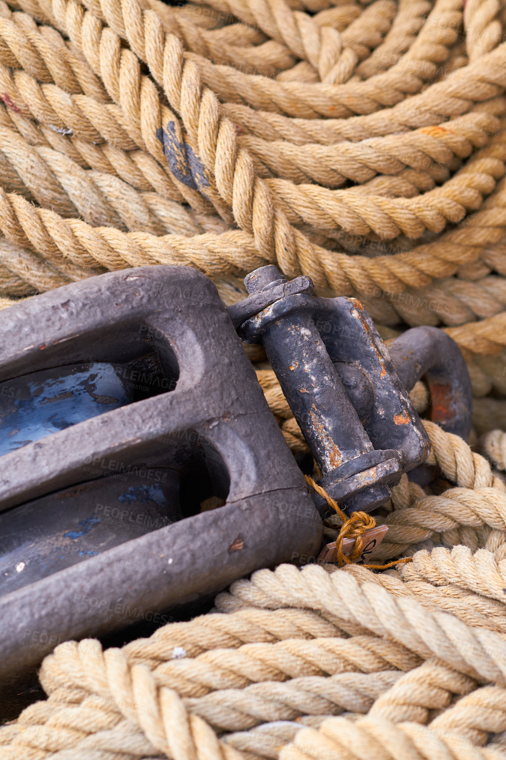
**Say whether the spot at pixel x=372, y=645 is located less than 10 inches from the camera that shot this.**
Nope.

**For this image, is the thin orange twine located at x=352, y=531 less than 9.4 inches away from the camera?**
Nope.

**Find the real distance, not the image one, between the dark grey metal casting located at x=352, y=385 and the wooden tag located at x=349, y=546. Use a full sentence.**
The segment joining the dark grey metal casting located at x=352, y=385 and the wooden tag located at x=349, y=546 has a length of 4.0 inches.

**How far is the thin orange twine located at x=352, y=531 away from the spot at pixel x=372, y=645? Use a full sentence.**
The thin orange twine located at x=352, y=531 and the spot at pixel x=372, y=645 are 3.1 inches apart.

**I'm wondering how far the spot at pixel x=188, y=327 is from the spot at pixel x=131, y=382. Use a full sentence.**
Between the spot at pixel x=131, y=382 and the spot at pixel x=188, y=327, the distance is 2.6 inches.

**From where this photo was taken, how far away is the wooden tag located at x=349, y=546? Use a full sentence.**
From the lens, the wooden tag located at x=349, y=546 is about 20.2 inches away.

